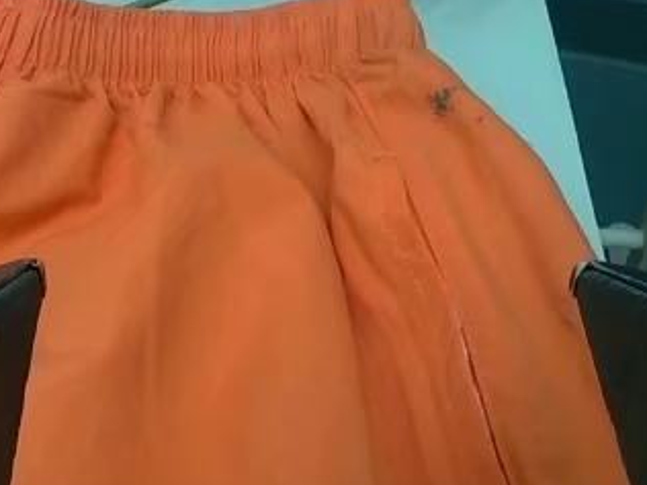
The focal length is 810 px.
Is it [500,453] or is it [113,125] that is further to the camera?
[113,125]

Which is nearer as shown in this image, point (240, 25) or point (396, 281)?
point (396, 281)

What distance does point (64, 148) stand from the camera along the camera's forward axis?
24.5cm

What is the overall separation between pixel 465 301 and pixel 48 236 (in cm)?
11.8

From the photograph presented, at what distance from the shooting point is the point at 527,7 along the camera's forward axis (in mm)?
317

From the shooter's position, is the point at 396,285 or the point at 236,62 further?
the point at 236,62

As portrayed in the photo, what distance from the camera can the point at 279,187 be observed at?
22.9 cm

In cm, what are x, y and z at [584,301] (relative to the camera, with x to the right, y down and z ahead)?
(3.3, 0.8, 10.7)

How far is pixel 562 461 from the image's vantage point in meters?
0.180

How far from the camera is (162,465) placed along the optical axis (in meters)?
0.179

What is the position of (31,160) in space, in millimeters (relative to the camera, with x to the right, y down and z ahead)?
(-90, -25, 240)

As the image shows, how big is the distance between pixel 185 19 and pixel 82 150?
6.4 centimetres

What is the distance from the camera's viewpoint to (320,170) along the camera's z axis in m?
0.243

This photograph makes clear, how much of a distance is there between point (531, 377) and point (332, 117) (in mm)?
102

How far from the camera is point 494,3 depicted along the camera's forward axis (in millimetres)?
320

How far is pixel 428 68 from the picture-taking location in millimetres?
258

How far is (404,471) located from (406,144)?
0.321 ft

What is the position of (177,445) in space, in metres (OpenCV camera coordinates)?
(-0.034, 0.047, 0.182)

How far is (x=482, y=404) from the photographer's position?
0.189 metres

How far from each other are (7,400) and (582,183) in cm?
20.2

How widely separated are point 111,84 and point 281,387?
0.439ft
